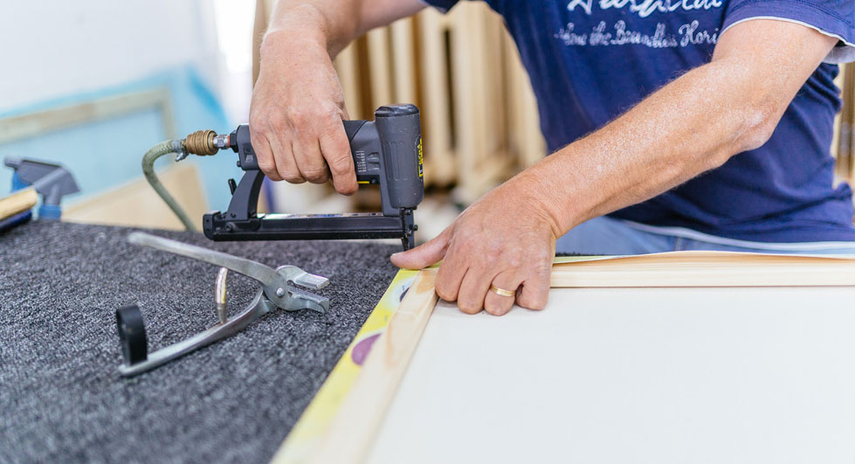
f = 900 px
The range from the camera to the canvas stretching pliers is seven hundred forty-eight millimetres.
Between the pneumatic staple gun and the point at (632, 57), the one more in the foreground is the pneumatic staple gun.
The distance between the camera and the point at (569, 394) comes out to six hundred eighty millimetres.
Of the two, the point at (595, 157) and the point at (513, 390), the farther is the point at (595, 157).
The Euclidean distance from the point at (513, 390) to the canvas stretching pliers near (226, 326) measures two hundred forty-three millimetres.
